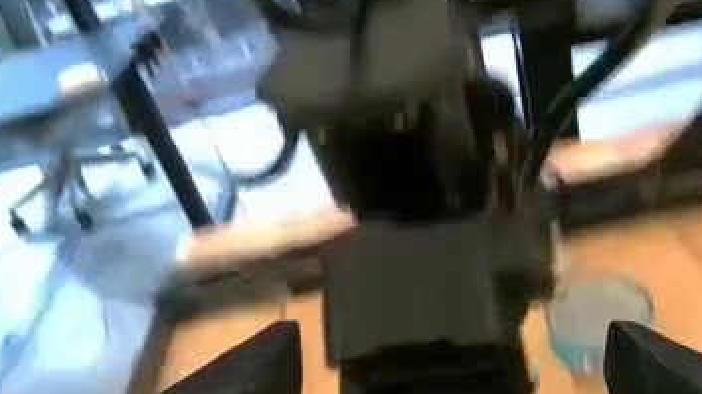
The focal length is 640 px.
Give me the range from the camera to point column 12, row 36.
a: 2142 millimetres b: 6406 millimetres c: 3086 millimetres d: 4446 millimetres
c
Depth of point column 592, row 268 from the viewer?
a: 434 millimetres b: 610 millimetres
b
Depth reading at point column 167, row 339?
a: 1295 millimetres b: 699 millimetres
b
